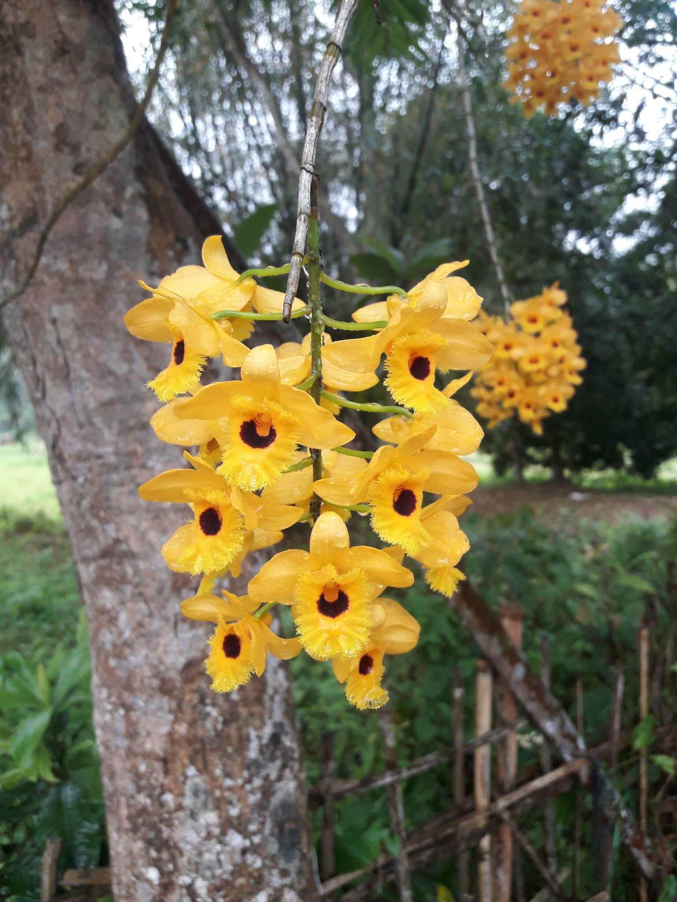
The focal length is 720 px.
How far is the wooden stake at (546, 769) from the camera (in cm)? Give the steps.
Edge pixels: (542, 635), (551, 874)
Physical span ≈ 19.3 cm
Span in pixels = √((551 − 542)² + (874 − 635)²) = 239 px
Depth = focal length × physical span ÷ span in pixels = 720 × 19.3 ÷ 239 = 58.1 cm
